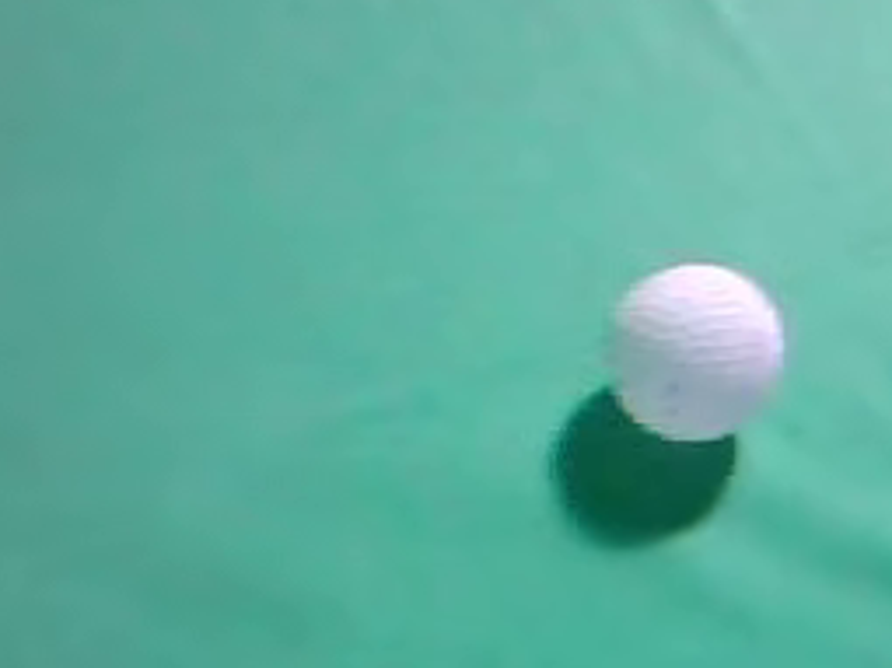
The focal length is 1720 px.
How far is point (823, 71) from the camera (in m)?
0.48
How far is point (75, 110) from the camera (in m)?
0.43
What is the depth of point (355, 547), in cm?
37.8
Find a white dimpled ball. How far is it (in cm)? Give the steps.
Location: (694, 330)
Edge pixels: (697, 267), (697, 438)
Apparent size = 438 − 267 = 171 px
Physical size ≈ 3.7 cm
Distance from the camera = focal length × physical size / apparent size = 1720 × 3.7 / 171 = 37.2 cm
